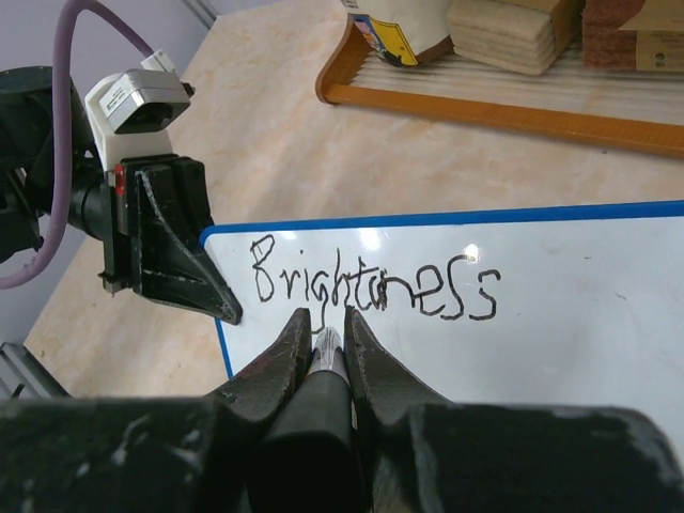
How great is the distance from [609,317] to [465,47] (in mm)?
328

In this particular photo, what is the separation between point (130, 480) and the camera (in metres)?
0.03

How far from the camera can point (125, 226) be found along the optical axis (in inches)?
11.33

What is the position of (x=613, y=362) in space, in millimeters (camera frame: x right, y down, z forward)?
(117, 44, 177)

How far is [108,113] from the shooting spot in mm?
264

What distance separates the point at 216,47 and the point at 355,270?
0.71 meters

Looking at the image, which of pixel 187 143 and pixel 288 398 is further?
pixel 187 143

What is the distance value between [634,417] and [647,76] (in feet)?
1.32

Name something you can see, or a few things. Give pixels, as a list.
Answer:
- marker [328, 346]

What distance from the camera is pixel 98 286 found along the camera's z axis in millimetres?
632

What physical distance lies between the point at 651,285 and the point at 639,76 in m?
0.27

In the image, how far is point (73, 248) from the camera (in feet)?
2.40

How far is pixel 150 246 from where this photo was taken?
0.30 m

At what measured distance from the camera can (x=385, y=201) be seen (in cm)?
42.2

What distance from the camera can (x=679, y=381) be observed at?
0.17 meters

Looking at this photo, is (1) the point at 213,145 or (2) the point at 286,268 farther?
(1) the point at 213,145

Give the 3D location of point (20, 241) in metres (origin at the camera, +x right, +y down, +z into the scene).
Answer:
(-0.246, -0.014, 0.316)

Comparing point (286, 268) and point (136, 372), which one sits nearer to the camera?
point (286, 268)
